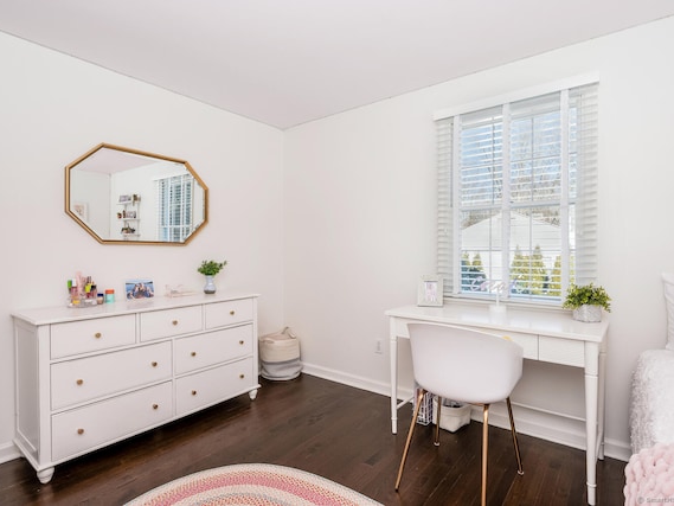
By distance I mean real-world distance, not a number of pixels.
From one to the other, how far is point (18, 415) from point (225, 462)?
1.28 meters

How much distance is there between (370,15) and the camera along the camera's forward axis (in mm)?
2064

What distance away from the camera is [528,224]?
248 cm

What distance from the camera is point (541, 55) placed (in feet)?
8.01

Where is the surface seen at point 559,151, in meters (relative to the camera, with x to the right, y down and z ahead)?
(1.40, -0.64, 2.35)

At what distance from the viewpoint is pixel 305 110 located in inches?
136

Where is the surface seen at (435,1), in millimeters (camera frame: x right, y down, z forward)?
(510, -1299, 1940)

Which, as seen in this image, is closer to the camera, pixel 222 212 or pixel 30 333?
pixel 30 333

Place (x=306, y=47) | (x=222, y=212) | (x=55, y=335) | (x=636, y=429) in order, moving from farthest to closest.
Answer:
(x=222, y=212)
(x=306, y=47)
(x=55, y=335)
(x=636, y=429)

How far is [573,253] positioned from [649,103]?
917 millimetres

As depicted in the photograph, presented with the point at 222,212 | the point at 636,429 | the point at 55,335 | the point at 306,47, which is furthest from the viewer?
the point at 222,212

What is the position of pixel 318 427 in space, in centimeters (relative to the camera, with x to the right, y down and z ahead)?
(-13, 119, 259)

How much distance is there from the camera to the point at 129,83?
2.80 meters

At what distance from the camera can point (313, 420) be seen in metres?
2.70

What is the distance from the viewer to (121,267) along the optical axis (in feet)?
9.09

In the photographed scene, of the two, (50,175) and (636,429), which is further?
(50,175)

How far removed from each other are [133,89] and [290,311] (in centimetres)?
236

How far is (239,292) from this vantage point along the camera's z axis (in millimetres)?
3482

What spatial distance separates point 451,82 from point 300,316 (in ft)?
8.26

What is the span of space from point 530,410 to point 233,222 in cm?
280

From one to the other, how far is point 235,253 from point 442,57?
234cm

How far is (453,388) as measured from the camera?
1.81 meters

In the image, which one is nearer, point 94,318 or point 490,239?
point 94,318
